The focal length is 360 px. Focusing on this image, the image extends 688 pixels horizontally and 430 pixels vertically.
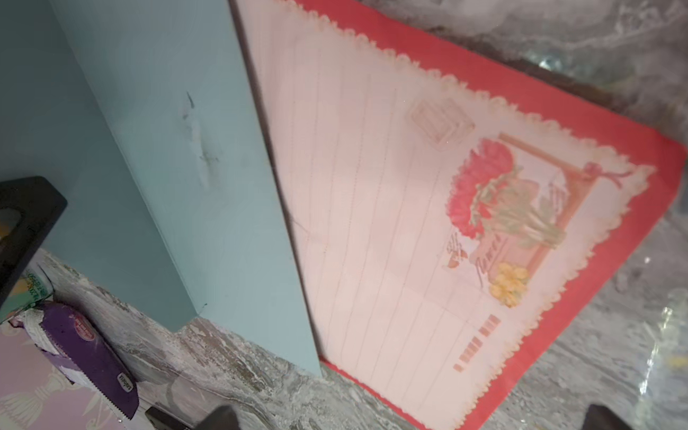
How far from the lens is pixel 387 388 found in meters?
0.179

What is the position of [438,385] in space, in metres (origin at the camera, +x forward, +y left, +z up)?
(0.156, -0.044, -0.073)

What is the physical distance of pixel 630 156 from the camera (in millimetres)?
75

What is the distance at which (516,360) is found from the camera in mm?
123

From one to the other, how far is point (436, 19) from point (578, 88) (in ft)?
0.127

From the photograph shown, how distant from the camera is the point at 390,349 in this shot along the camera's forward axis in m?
0.162

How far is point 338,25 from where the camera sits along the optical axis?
4.18 inches

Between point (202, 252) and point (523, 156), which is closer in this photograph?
point (523, 156)

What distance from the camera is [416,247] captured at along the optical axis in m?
0.126

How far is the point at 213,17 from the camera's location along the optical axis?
132 millimetres

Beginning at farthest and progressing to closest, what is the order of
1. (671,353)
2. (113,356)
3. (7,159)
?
(113,356), (7,159), (671,353)

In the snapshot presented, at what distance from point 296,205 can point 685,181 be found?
128 millimetres

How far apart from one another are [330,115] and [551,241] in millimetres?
79

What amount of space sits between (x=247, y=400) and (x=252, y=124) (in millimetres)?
237

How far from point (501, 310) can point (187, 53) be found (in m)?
0.145

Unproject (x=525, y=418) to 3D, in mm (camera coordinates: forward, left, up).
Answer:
(134, -75, -78)

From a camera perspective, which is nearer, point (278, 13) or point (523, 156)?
point (523, 156)

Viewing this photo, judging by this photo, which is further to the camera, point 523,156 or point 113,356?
point 113,356

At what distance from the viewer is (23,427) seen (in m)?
0.602

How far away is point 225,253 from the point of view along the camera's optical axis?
0.663 ft

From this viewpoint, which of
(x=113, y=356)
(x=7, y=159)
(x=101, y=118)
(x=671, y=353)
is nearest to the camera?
(x=671, y=353)

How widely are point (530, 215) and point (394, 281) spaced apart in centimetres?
6.2

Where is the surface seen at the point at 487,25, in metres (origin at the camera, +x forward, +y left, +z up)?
(0.083, -0.035, 0.043)
